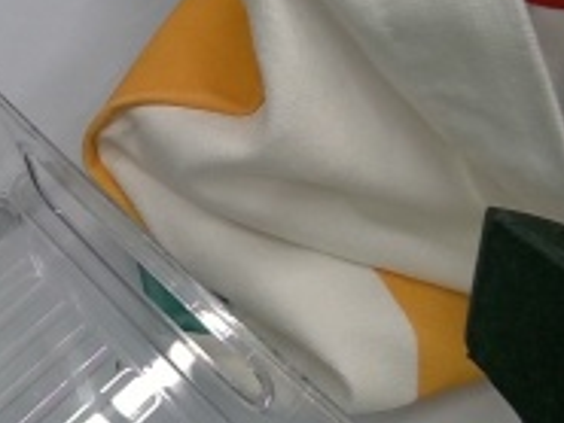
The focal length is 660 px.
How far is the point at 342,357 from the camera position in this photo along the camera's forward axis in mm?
171

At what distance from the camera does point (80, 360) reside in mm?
193

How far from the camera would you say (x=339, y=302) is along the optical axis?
0.588 feet

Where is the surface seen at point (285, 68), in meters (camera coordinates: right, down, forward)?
(0.000, -0.032, 0.151)

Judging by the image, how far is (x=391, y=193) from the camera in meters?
0.172

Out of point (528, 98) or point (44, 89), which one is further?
point (44, 89)

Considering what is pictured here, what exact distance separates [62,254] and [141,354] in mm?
43

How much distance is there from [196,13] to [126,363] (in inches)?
4.57

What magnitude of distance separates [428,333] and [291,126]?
0.231ft

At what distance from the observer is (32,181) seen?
0.217m

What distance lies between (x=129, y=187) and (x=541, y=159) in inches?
4.06

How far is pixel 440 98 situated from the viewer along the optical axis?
15.2cm

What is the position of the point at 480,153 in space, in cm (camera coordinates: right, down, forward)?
(4.2, -1.3, 15.8)

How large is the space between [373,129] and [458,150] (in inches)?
0.78

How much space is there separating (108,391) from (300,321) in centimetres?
6.3

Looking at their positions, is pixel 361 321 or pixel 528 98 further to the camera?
pixel 361 321

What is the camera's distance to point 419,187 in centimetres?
17.2

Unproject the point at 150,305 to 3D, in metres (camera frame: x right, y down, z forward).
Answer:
(-0.041, 0.029, 0.202)

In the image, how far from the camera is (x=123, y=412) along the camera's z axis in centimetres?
18.8

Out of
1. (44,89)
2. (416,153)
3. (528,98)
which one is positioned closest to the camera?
(528,98)

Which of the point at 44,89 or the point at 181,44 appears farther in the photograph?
the point at 44,89

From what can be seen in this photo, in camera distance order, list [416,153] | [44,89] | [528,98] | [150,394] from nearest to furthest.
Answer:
[528,98] → [416,153] → [150,394] → [44,89]

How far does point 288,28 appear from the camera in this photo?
15.1cm
